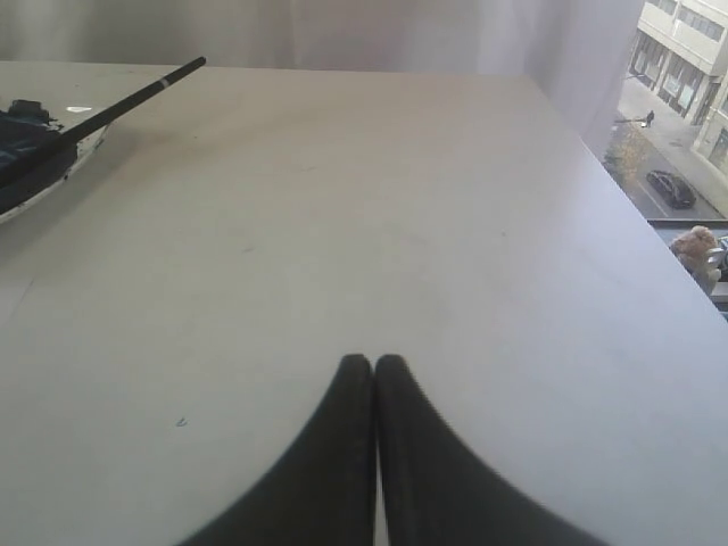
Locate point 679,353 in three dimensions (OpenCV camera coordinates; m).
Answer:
(0.188, 0.062, 0.335)

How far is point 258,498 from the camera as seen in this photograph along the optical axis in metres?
0.070

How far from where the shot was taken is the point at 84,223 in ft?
1.364

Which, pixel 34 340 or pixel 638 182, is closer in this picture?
pixel 34 340

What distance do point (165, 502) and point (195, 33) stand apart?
2.112 feet

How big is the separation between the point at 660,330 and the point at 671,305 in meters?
0.029

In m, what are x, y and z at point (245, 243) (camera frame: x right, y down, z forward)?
(-0.084, -0.004, 0.403)

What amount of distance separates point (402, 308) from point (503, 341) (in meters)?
0.065

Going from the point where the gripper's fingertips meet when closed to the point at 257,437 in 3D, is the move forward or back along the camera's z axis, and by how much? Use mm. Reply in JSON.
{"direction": "forward", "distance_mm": 158}

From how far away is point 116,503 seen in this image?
0.249 metres

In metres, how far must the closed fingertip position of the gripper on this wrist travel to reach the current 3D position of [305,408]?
0.182

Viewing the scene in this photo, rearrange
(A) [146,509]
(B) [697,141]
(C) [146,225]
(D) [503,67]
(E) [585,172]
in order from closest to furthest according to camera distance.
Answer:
1. (A) [146,509]
2. (C) [146,225]
3. (E) [585,172]
4. (D) [503,67]
5. (B) [697,141]

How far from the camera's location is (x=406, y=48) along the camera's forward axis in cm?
75.9

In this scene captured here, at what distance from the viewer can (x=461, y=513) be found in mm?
64

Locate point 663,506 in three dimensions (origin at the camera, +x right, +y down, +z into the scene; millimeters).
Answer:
(138, 118, 258)

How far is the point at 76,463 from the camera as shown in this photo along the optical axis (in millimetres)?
264

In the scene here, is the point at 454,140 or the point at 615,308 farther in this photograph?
the point at 454,140

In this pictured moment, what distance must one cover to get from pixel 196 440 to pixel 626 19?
0.746 m

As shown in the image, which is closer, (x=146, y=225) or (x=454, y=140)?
(x=146, y=225)

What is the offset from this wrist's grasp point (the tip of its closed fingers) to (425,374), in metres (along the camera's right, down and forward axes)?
(0.034, 0.037, 0.194)

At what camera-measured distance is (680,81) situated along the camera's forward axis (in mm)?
2675

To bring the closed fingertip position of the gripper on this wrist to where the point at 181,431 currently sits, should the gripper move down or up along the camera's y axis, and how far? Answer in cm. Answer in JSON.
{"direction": "down", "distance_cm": 5.7}

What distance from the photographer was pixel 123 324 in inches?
13.20

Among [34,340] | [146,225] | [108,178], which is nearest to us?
[34,340]

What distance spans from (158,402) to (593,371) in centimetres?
23.9

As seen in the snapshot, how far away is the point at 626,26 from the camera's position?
2.453ft

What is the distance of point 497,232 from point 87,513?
12.38 inches
